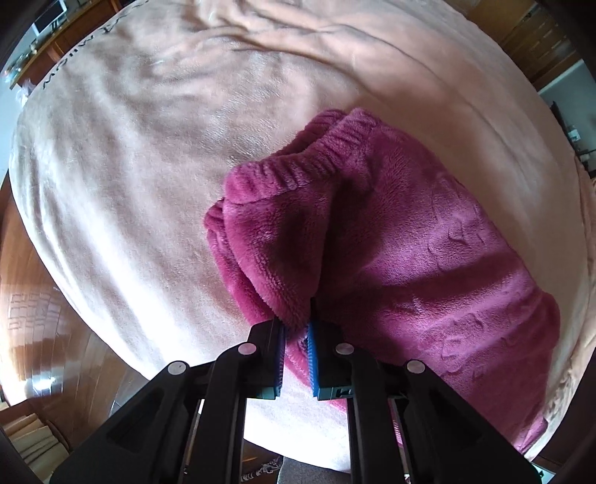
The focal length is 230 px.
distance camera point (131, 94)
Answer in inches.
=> Looks like 7.3 in.
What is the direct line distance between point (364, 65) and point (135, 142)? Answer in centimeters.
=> I get 28.0 cm.
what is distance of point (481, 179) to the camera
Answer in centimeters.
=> The camera is 19.8 cm from point (481, 179).
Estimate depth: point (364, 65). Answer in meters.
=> Looks like 0.208 m.
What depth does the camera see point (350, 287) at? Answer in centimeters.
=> About 14.0 cm from the camera.
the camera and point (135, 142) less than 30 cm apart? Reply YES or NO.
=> YES
